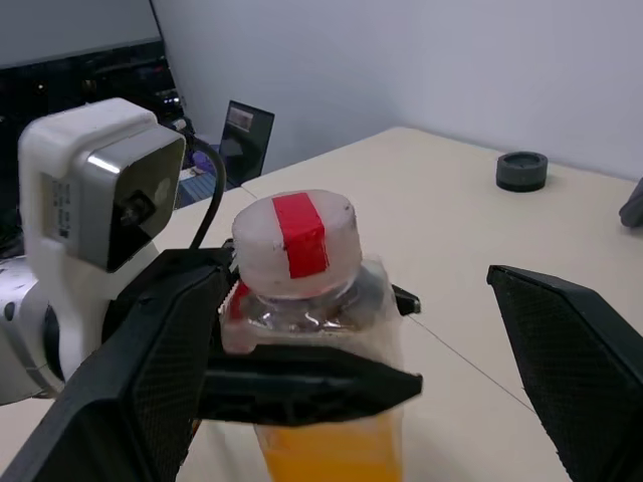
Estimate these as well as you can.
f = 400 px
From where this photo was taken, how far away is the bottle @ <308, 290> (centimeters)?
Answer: 11.0cm
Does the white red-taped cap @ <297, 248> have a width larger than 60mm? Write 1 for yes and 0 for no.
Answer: 0
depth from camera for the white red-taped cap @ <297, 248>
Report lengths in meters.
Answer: 0.105m
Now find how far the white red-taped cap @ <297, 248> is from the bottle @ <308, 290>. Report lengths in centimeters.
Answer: 1.3cm
